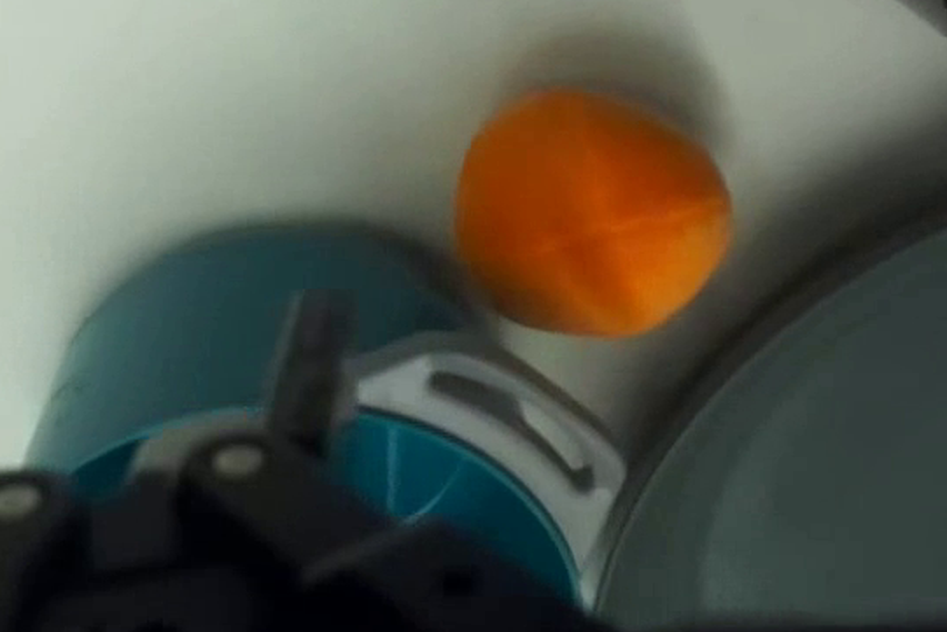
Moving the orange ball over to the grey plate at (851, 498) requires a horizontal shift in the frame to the right.
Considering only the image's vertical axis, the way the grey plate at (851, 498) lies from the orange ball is down.
